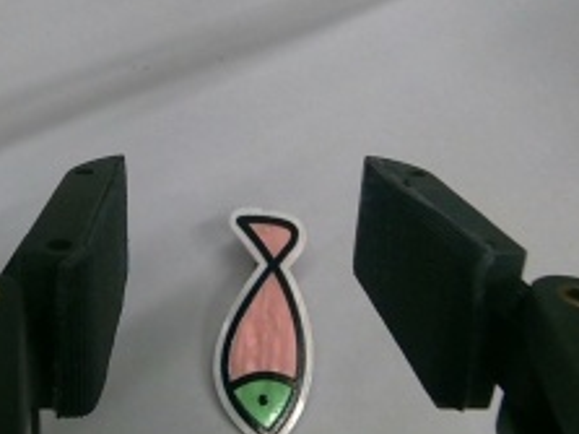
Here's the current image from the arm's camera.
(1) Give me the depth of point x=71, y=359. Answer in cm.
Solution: 7.2
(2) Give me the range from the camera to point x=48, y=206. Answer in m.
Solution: 0.084
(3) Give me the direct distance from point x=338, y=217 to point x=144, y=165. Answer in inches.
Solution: 2.3
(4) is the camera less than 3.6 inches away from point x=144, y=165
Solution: No
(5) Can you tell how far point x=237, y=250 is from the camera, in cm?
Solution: 15.4
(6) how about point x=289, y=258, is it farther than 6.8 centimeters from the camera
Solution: Yes
